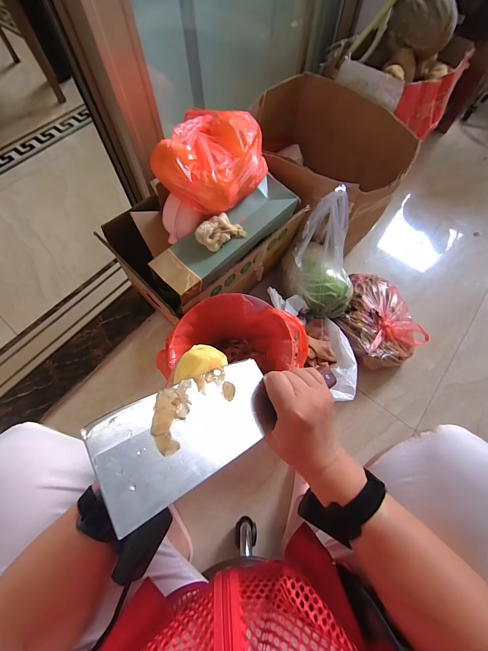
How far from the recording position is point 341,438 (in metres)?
0.744

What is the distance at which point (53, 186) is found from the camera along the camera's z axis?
1071mm

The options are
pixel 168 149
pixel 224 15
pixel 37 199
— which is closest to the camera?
pixel 168 149

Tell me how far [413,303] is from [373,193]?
0.411 m

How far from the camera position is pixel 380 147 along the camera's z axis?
853mm

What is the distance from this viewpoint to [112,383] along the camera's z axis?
2.552 ft

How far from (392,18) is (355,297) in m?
0.957

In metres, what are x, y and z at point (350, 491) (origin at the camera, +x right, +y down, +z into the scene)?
(0.112, 0.174, 0.283)

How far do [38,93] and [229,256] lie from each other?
1.684m

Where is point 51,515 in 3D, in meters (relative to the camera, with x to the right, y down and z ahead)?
(-0.223, 0.220, 0.314)

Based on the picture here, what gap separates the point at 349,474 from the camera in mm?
293

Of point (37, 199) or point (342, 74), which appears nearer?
point (342, 74)

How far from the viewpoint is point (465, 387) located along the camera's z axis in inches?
31.63

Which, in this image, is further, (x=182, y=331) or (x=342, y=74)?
(x=342, y=74)

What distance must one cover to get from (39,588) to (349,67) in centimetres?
130.3

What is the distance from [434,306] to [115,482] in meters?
0.996

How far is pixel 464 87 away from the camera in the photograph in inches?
45.54

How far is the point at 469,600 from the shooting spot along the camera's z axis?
9.34 inches

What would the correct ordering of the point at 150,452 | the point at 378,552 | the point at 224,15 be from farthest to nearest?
1. the point at 224,15
2. the point at 378,552
3. the point at 150,452

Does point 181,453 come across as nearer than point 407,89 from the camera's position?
Yes

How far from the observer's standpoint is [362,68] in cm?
81.8

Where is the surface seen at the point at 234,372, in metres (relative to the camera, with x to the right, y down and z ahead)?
(-0.011, 0.054, 0.307)

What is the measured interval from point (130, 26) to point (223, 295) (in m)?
0.512
